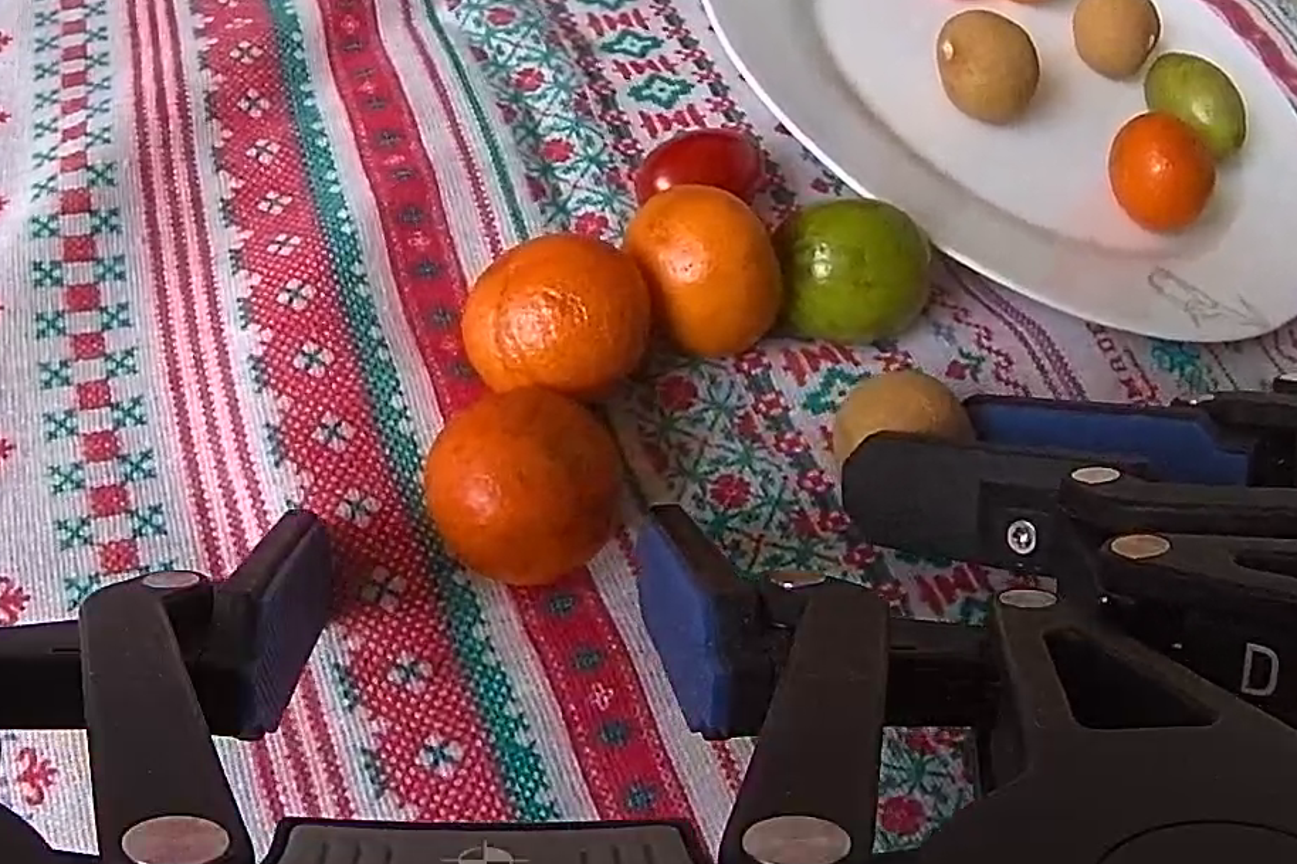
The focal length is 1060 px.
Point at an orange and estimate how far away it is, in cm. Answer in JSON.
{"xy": [522, 480], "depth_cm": 15.7}
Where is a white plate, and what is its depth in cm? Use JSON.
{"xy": [822, 6], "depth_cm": 27.4}
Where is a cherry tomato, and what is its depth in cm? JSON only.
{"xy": [696, 161], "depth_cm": 21.4}
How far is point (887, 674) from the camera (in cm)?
9.0
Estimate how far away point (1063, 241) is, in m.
0.226
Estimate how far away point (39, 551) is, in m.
0.162
